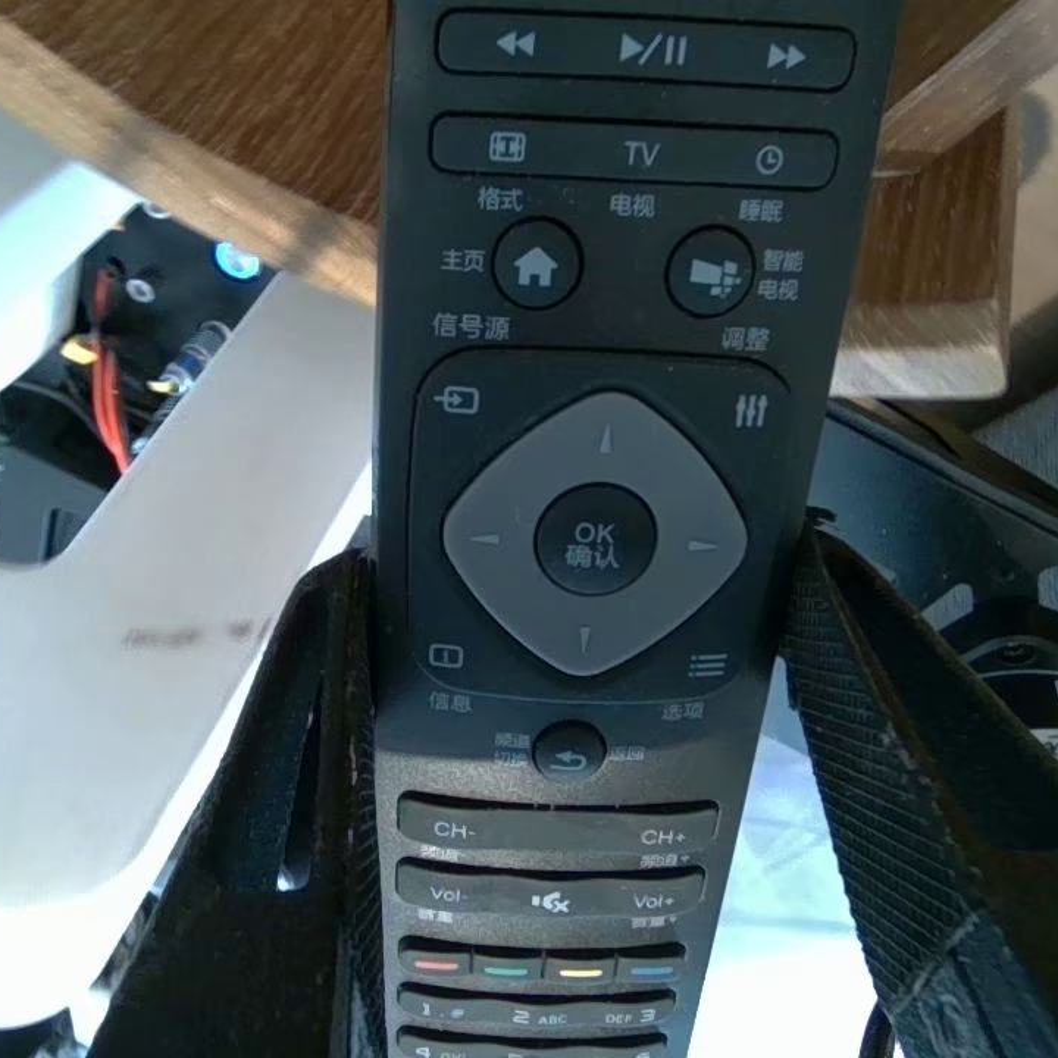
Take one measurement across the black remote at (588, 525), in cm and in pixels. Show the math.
Actual span ≈ 4.6 cm
Edges: (375, 515), (796, 536)
Apparent span = √((796 − 375)² + (536 − 515)²) = 422 px
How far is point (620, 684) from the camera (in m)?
0.107
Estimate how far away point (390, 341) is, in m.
0.096
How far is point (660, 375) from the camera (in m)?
0.096
